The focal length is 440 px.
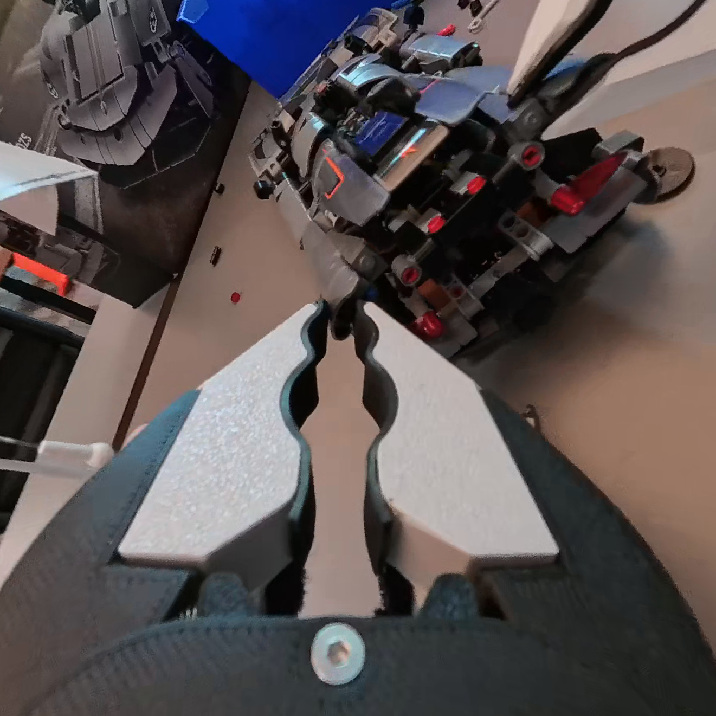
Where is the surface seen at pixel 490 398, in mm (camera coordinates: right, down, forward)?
(28, 8, 94)

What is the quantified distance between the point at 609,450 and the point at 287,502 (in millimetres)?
134

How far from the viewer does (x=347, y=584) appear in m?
0.199

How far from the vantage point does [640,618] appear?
0.058 meters

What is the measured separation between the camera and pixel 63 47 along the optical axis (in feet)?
1.083

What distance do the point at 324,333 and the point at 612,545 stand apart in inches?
3.27

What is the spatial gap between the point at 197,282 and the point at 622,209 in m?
0.329

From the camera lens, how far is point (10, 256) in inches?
53.45

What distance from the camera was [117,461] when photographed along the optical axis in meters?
0.077

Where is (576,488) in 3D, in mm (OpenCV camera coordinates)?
(36, 22, 75)

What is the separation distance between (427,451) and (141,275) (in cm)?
40.3

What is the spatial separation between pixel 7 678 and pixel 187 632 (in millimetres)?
21

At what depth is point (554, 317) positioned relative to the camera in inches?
7.34

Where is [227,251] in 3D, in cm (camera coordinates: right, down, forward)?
(-11.4, -9.3, 37.1)

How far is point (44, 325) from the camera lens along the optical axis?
1074mm

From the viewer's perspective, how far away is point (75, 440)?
0.415 meters

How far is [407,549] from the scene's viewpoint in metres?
0.070
